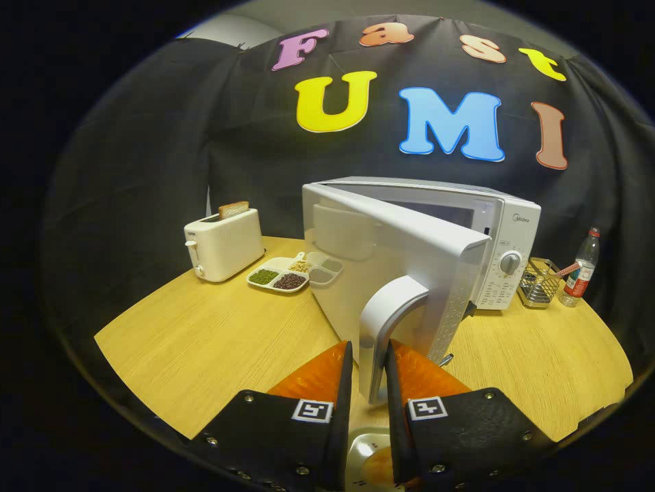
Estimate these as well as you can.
The wooden table at (198, 342) sits 0.31 meters from the camera.
Of the spot at pixel (448, 170) and the spot at pixel (514, 391), the one sitting further away is the spot at pixel (448, 170).
For the divided food tray at (283, 275) versus the white microwave at (501, 236), closer to the camera is the white microwave.
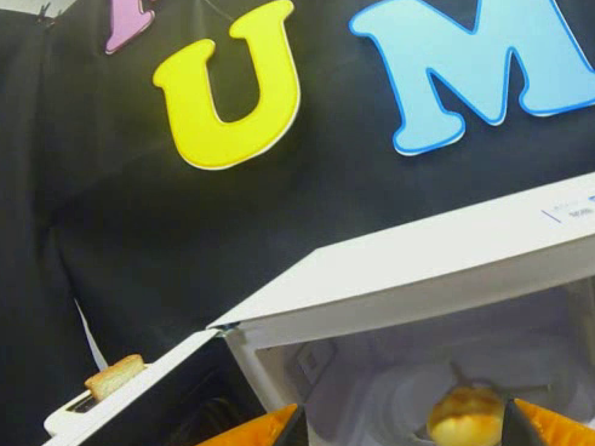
The bun at (465, 419) sits 0.25 meters from the camera.
Of the door at (127, 419) and the spot at pixel (594, 349), the one sitting further away is the spot at pixel (594, 349).
For the spot at pixel (202, 182) versus the spot at pixel (372, 440), closer to the camera is the spot at pixel (372, 440).
